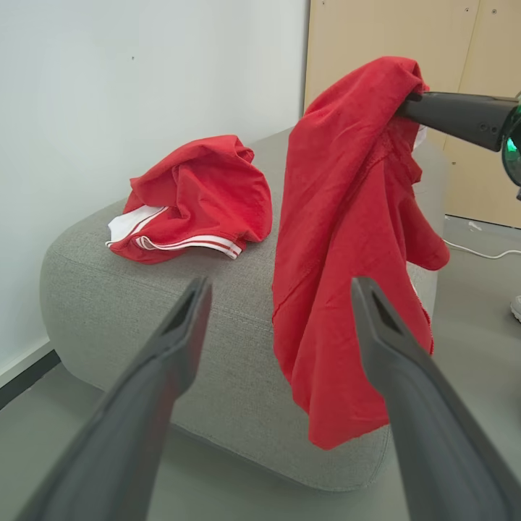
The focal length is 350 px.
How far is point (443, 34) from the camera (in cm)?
125.2
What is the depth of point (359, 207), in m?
0.227
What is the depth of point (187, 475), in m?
0.542
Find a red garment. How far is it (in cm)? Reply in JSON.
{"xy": [199, 203], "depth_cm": 42.3}
